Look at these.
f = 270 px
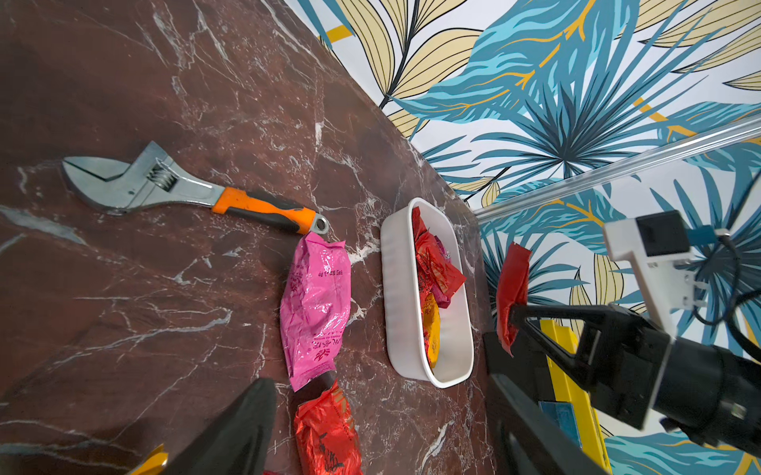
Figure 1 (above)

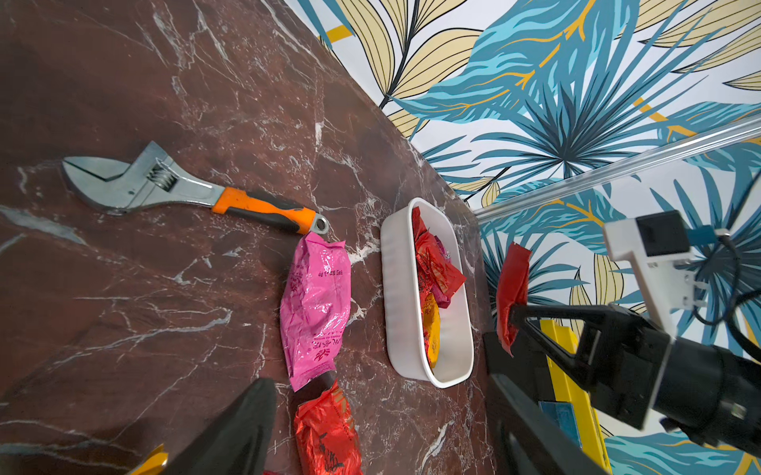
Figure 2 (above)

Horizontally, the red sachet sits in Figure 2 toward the right.
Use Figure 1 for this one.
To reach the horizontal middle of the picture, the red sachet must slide left.
